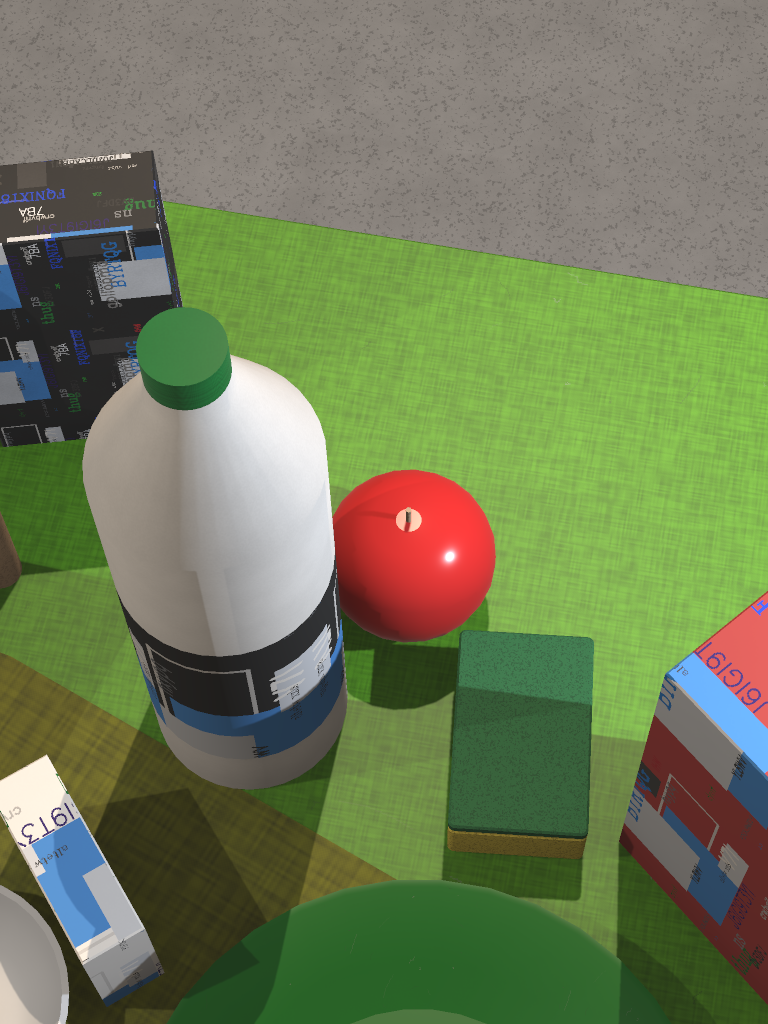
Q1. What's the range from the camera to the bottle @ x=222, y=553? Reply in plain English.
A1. The depth at the bottle @ x=222, y=553 is 721 millimetres.

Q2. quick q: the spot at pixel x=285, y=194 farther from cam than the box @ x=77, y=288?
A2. Yep

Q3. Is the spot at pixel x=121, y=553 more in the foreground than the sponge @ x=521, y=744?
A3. Yep

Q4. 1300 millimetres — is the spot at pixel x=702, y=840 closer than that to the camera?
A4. Yep

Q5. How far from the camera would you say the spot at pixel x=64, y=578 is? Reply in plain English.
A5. Looking through the camera, the spot at pixel x=64, y=578 is about 982 millimetres away.

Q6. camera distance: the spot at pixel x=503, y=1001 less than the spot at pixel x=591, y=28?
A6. Yep

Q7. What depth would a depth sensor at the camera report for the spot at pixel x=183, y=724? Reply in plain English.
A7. Looking through the camera, the spot at pixel x=183, y=724 is about 878 millimetres away.

